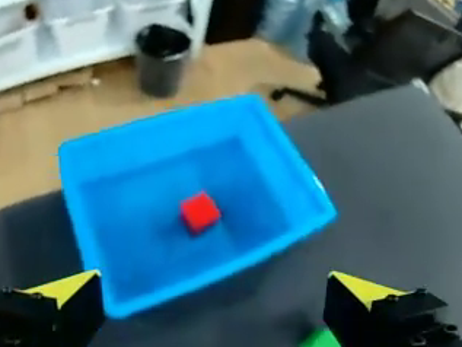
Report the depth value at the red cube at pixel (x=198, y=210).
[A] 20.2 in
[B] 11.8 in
[B]
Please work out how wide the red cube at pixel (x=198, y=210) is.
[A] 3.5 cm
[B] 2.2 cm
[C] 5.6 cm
[A]
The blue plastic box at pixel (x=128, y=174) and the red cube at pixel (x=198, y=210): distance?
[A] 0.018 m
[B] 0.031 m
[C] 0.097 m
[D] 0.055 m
[C]
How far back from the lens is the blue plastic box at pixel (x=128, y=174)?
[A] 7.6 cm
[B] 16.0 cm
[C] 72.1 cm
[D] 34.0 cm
[D]
